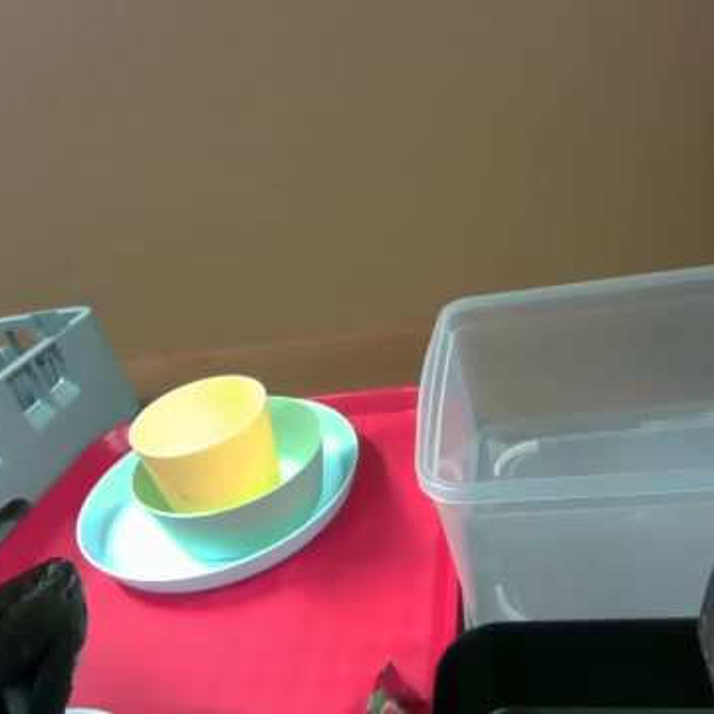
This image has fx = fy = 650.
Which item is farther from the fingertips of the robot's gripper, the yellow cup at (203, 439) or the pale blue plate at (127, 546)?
The pale blue plate.
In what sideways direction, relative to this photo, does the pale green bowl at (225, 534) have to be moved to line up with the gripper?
Right.
